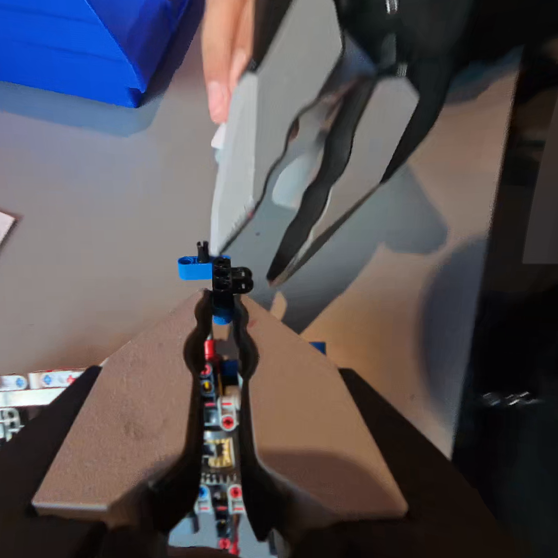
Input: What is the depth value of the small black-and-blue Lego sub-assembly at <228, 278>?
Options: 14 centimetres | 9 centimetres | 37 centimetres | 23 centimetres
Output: 14 centimetres
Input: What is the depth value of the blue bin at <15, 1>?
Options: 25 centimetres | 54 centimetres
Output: 25 centimetres
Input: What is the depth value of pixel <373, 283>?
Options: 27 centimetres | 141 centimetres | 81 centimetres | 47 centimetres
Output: 27 centimetres
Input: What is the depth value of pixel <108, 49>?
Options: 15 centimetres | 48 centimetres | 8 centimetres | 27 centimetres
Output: 27 centimetres
